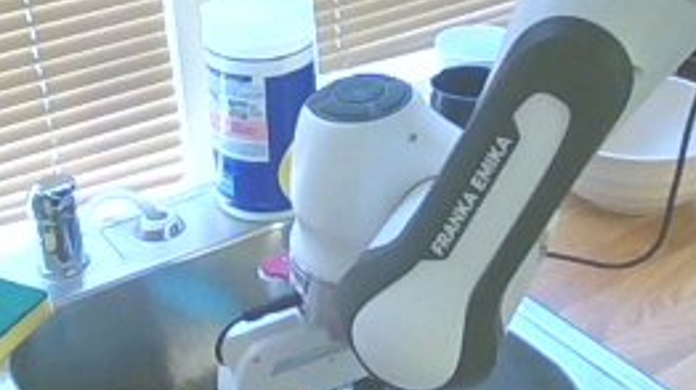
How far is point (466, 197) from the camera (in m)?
0.533
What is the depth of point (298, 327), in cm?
73.5
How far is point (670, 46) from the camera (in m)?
0.497
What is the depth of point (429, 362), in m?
0.572
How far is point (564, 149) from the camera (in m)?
0.503
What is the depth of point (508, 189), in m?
0.523
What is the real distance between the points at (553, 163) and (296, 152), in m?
0.216
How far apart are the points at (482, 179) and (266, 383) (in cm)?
29.4
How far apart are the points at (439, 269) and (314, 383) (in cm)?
25.3
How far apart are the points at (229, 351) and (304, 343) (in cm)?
5.3
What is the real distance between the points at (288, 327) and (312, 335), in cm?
1.9
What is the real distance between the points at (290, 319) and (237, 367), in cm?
4.9
